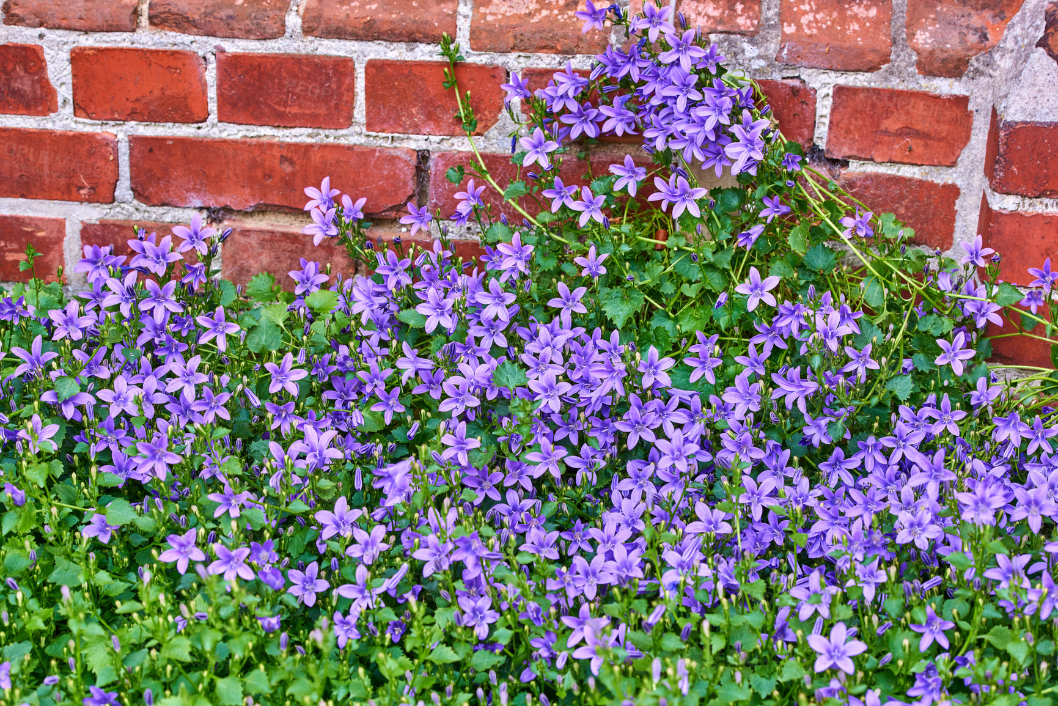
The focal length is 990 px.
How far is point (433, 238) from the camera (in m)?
0.803
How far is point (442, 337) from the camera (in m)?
0.713
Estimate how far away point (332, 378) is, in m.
0.720
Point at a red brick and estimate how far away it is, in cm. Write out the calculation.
Pixel: (264, 172)
Opposite edges: (129, 169), (415, 176)
Size in pixels = sqrt((415 - 129)^2 + (176 - 169)^2) = 286 px
Physical size: about 23.0 cm
Depth = focal length * physical size / size in pixels = 990 * 23.0 / 286 = 79.6 cm
